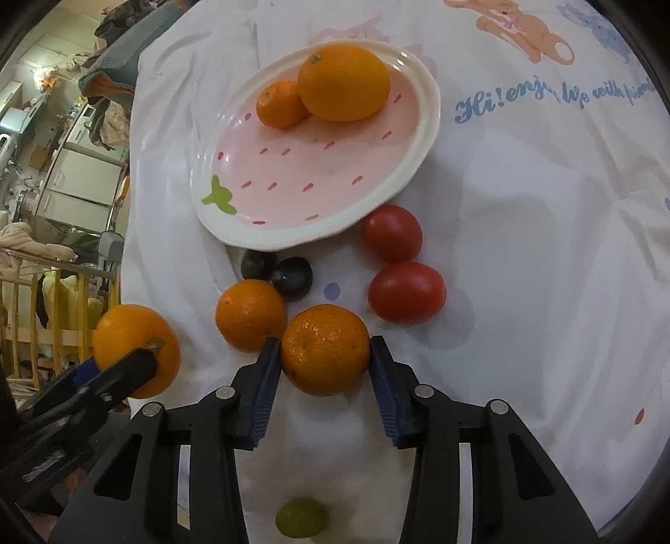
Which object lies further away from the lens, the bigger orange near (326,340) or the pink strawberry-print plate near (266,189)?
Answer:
The pink strawberry-print plate.
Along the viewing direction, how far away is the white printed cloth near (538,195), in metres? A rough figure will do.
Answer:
Around 0.09 metres.
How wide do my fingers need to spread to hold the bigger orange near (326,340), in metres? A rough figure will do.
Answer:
Around 0.04 metres.
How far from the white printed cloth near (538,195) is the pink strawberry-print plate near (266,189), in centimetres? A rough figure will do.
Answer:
Around 18 centimetres.
